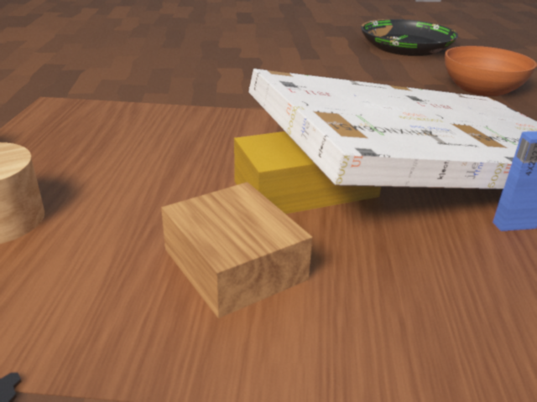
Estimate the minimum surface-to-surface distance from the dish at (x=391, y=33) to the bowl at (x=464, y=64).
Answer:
about 1.9 in
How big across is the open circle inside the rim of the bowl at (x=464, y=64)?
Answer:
about 3.1 in
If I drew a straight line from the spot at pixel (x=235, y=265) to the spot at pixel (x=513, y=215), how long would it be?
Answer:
about 6.6 in
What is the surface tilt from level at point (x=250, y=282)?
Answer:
about 90 degrees
